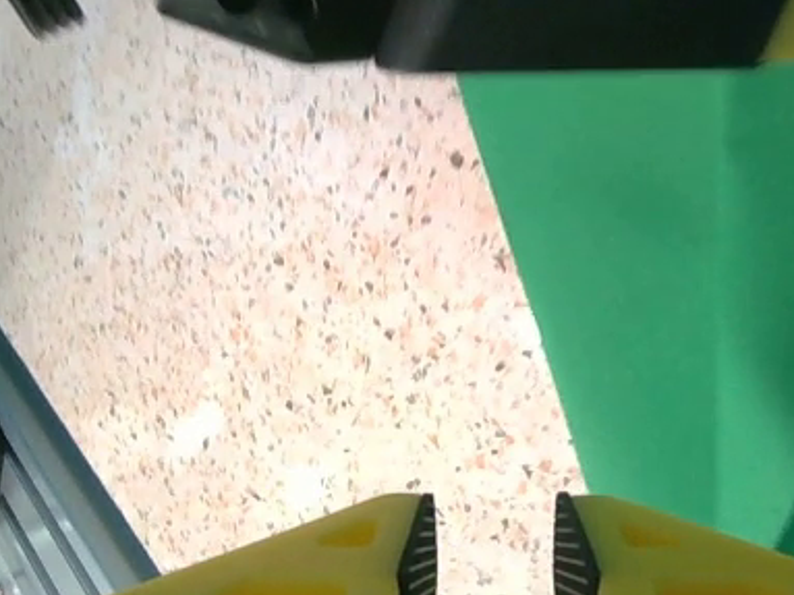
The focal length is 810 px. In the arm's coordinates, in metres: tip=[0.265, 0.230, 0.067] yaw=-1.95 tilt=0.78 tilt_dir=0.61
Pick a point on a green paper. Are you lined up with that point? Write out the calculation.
Green paper: at (741, 243)
Going straight down, the gripper lands at: (723, 413)
Offset right in the picture ≈ 0.003 m
Offset up in the picture ≈ 0.029 m
Picture right, in the arm's axes = (cos(yaw), sin(yaw)) = (cos(-1.95), sin(-1.95)) = (-0.370, -0.929)
Picture up, in the arm's axes = (-sin(yaw), cos(yaw)) = (0.929, -0.370)
Move = offset right × picture right + offset up × picture up = 0.003 × (-0.370, -0.929) + 0.029 × (0.929, -0.370) = (0.026, -0.014) m
New position = tip + move = (0.265, 0.230) + (0.026, -0.014) = (0.291, 0.216) m
Distance to move = √(0.026² + (-0.014)²) = 0.030 m
Lined up (within 0.02 m)? 0.030 ≥ 0.02, so no
